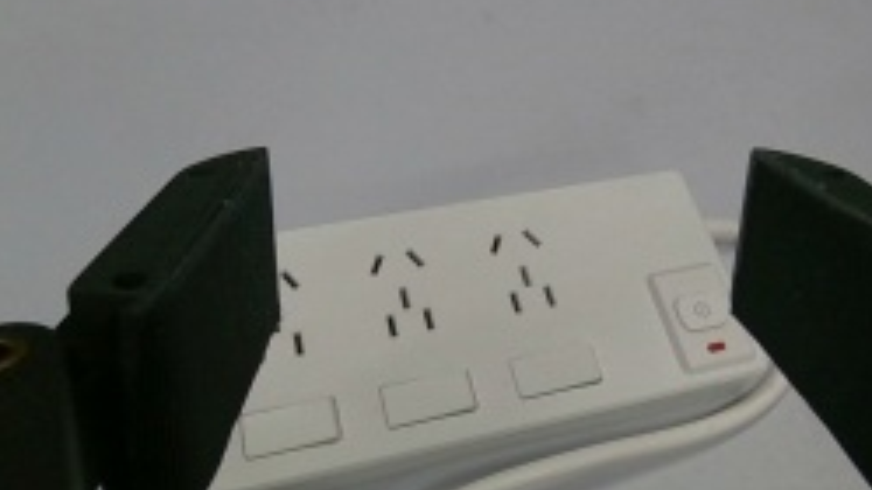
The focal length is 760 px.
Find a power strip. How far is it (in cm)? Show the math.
Location: (506, 330)
Opposite edges: (447, 207), (493, 462)
Size in pixels = √((493 - 447)² + (462 - 207)²) = 259 px
Real size ≈ 9.0 cm
Depth = focal length · real size / size in pixels = 760 · 9.0 / 259 = 26.4 cm
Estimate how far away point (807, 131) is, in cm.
35.7
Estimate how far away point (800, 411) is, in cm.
28.5
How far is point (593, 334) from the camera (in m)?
0.26
